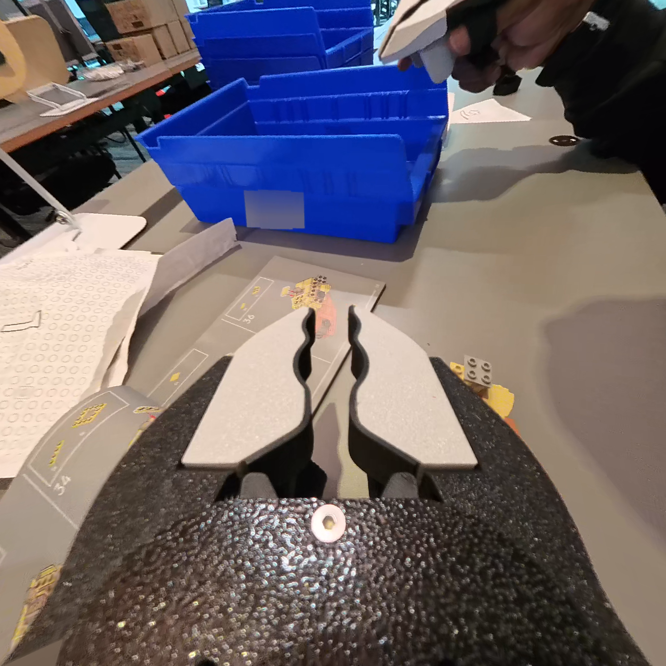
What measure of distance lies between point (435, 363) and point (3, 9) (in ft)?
9.423

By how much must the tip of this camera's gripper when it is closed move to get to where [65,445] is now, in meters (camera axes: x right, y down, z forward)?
(-0.153, 0.075, 0.017)

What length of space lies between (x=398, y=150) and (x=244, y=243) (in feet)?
0.647

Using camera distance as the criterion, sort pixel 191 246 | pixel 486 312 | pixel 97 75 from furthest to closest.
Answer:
pixel 97 75
pixel 191 246
pixel 486 312

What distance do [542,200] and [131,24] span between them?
2.816 metres

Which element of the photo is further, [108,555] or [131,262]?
[131,262]

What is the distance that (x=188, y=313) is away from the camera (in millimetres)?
269

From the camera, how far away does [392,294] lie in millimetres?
250

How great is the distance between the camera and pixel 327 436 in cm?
18.2

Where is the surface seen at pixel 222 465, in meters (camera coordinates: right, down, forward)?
(-0.025, 0.029, 0.062)

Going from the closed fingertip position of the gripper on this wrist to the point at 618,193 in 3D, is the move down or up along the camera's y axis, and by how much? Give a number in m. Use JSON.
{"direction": "up", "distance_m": 0.136}

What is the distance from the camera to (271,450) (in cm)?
6.5

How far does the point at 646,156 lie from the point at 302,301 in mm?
413

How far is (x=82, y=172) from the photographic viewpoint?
1629mm

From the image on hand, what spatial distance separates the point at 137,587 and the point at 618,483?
8.41 inches

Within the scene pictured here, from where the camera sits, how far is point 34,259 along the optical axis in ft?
0.949

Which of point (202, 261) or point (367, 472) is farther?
point (202, 261)

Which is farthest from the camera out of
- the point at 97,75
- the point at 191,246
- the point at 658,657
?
the point at 97,75

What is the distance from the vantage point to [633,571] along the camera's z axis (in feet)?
0.420

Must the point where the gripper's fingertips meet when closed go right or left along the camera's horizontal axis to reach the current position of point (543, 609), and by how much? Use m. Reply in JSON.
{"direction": "right", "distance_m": 0.031}

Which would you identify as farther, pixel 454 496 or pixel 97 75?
pixel 97 75

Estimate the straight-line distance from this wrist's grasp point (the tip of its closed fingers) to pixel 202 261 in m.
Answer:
0.226

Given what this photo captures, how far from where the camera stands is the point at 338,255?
29.4cm

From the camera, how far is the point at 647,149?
0.303 metres

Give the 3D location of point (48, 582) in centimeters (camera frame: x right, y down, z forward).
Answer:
(-14.3, 12.5, 14.0)

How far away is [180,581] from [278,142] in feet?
0.925

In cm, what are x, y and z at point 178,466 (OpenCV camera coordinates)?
(-3.4, 2.9, 6.2)
